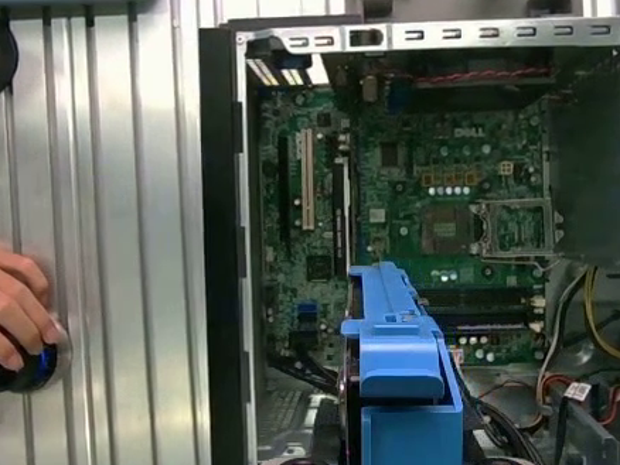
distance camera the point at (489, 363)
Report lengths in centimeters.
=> 47.5 centimeters
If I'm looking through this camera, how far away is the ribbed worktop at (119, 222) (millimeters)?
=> 531 millimeters
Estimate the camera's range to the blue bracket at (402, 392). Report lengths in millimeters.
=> 118 millimeters
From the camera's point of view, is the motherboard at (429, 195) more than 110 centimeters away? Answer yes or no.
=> no
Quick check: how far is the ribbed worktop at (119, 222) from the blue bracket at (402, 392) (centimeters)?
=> 45.8 centimeters
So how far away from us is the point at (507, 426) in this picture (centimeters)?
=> 42.5 centimeters
